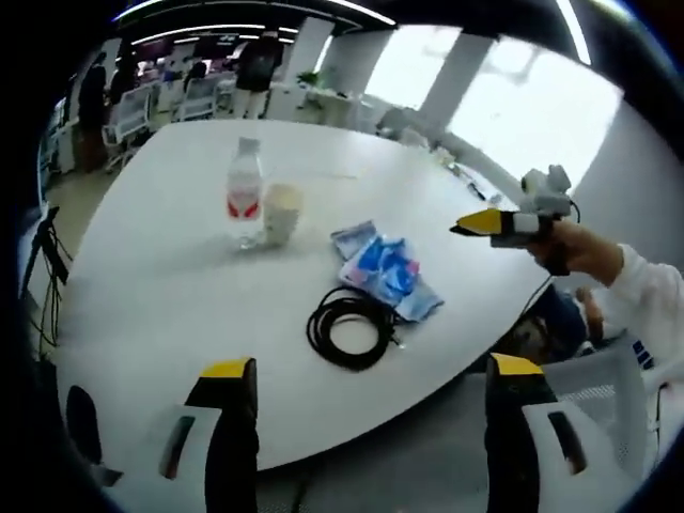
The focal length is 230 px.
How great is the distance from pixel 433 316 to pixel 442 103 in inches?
121.87

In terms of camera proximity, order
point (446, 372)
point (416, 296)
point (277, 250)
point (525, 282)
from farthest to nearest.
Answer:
point (525, 282), point (416, 296), point (277, 250), point (446, 372)

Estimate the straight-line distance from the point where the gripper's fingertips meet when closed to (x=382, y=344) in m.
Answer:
0.182

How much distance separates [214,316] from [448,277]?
1.459ft

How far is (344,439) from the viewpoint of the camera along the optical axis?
0.652ft

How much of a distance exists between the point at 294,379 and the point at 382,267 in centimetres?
21.0

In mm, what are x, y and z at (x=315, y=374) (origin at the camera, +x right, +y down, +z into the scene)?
(-57, 133, 245)

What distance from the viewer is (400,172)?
2.756 ft

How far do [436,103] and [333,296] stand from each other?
319.5cm

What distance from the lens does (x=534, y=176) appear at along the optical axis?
0.224m

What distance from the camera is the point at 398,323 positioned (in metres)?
0.341

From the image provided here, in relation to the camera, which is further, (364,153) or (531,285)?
(364,153)

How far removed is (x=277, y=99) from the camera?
2.239 meters

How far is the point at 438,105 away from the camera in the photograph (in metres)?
2.378

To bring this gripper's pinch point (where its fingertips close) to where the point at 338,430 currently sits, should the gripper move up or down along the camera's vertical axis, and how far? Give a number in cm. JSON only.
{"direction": "down", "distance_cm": 13.7}

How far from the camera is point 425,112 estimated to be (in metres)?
2.576

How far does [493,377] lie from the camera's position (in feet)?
0.284

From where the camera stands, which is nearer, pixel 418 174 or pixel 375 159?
pixel 375 159

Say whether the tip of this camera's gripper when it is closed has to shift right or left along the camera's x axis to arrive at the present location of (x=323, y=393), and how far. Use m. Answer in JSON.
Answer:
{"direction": "left", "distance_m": 0.044}

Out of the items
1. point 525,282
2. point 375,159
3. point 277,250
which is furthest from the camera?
point 375,159

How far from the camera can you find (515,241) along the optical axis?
250mm

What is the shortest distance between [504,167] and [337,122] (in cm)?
262.5

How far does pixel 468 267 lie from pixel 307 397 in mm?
476

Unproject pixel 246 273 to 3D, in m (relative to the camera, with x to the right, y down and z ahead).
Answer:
(-0.173, 0.014, 0.304)

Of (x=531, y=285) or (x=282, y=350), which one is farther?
(x=531, y=285)

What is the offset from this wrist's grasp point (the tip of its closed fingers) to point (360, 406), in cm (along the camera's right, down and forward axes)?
(-0.1, 12.1, 11.0)

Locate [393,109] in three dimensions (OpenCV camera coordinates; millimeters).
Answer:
(391, -1977, 2405)
